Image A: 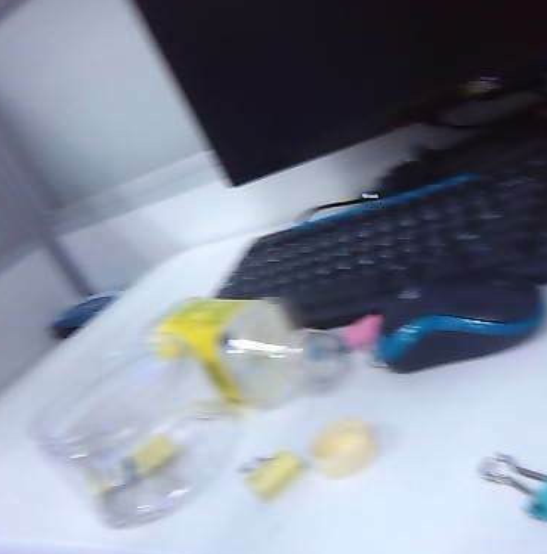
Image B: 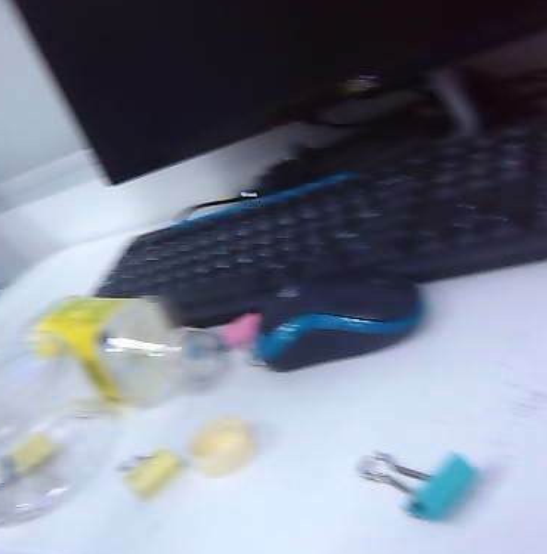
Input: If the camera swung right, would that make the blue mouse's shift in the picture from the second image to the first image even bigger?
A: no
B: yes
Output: A: no
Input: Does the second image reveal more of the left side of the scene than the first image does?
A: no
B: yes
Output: A: no
